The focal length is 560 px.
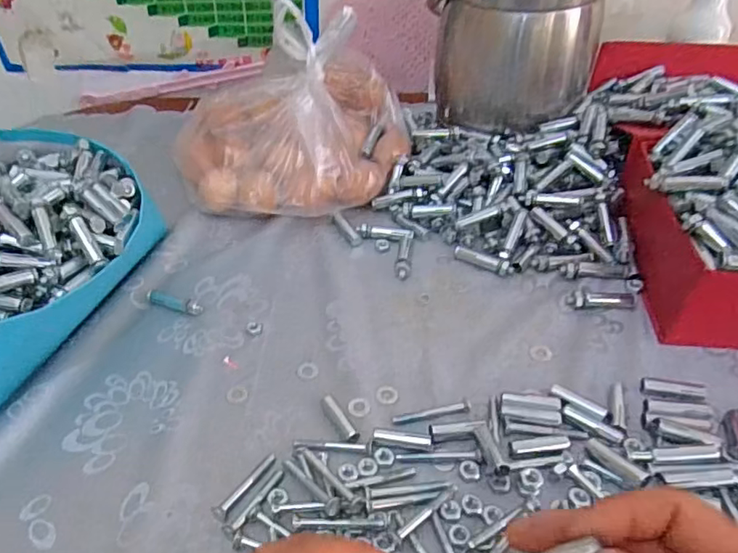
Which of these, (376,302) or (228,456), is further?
(376,302)

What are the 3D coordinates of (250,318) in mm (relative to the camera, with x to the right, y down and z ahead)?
(-105, 37, 481)

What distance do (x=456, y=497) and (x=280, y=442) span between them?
0.124 metres

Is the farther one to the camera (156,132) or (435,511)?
(156,132)

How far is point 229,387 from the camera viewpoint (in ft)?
1.401

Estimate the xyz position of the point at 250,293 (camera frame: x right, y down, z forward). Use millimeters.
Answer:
(-109, 16, 505)

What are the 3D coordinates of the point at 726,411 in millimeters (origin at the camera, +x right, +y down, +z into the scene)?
(242, 94, 415)

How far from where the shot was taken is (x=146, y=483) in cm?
36.4

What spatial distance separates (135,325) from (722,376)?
46.4cm

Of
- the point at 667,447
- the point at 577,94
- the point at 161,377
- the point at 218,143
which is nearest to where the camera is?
the point at 667,447

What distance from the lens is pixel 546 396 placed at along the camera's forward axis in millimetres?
418

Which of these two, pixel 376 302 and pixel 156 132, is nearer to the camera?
pixel 376 302

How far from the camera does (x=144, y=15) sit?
738 mm

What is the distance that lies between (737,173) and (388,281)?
0.903 feet

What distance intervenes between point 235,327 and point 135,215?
0.126 meters

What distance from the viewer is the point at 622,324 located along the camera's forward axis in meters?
0.483

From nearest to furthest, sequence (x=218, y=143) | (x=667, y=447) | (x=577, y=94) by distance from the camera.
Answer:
1. (x=667, y=447)
2. (x=218, y=143)
3. (x=577, y=94)

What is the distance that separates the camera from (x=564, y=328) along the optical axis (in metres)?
0.481

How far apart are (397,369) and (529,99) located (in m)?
0.347

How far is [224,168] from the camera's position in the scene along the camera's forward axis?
1.875 feet

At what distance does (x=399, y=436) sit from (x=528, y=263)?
219 millimetres

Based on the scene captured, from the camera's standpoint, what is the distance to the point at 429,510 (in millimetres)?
350

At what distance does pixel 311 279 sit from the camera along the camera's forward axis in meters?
0.520
